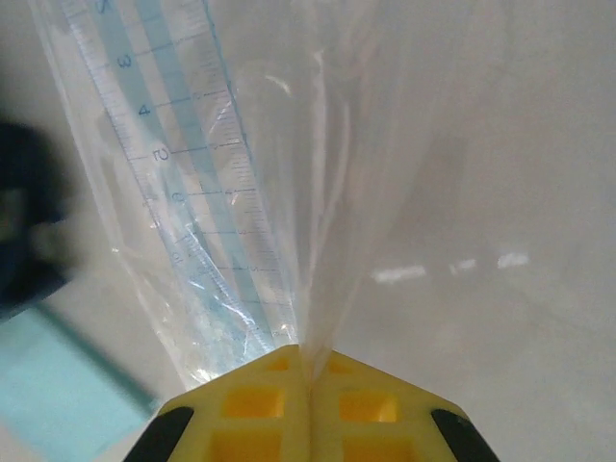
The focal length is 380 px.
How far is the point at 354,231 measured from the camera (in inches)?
4.74

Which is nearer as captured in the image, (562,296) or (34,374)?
(562,296)

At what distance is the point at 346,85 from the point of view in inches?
4.11

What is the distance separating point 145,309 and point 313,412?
0.360 feet

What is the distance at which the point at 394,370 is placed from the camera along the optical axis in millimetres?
139

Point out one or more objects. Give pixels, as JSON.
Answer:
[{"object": "see-through ruler", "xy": [183, 163]}, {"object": "clear plastic bag", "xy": [385, 173]}]

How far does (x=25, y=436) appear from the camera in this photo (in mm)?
201

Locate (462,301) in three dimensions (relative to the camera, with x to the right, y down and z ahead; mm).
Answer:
(52, 24, 123)

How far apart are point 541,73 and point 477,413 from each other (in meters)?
0.118

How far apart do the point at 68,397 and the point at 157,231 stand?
4.33 inches

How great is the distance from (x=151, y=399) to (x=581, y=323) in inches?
6.82

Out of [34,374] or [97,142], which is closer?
[97,142]

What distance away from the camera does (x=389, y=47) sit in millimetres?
99

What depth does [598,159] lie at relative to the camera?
0.100 meters

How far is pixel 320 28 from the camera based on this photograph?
10.0 centimetres

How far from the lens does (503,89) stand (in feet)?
0.322

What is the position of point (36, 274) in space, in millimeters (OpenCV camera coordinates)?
(-106, 18, 147)
